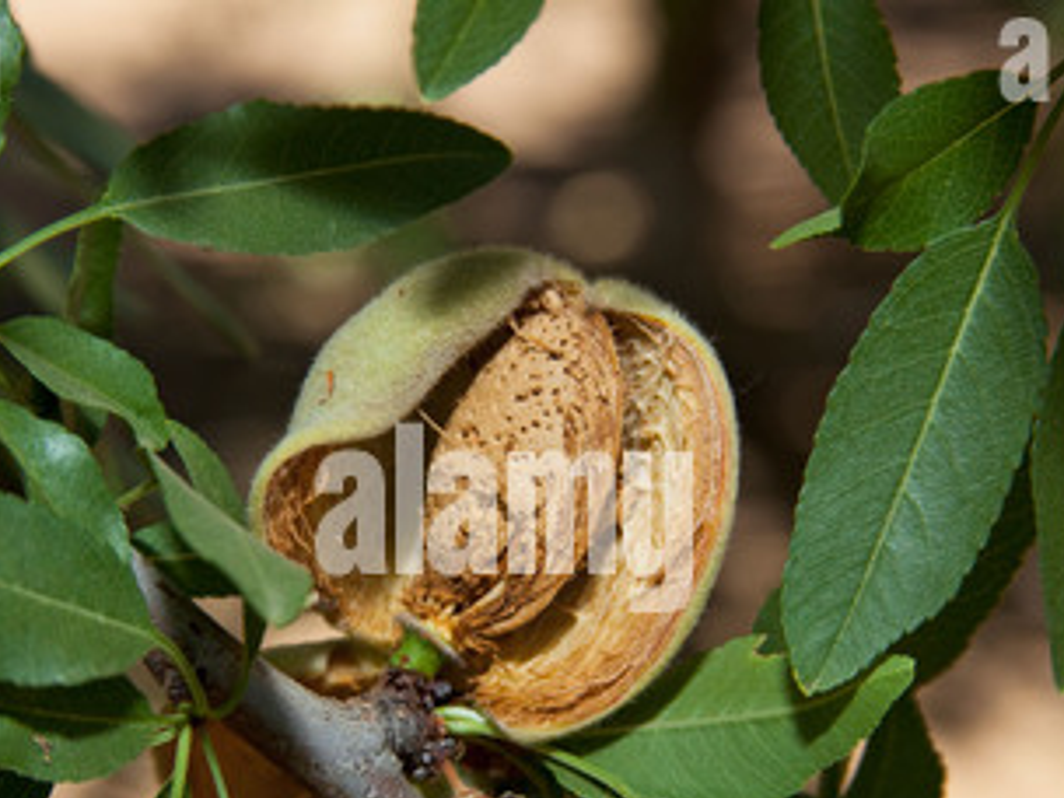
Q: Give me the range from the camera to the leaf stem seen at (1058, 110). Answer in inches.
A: 8.5
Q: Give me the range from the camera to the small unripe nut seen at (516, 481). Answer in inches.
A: 9.2
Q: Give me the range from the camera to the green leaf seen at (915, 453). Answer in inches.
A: 8.2
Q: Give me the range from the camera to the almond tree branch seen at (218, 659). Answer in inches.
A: 8.2
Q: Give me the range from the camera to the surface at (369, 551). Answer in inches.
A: 9.5
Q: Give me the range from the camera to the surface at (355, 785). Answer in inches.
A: 8.6
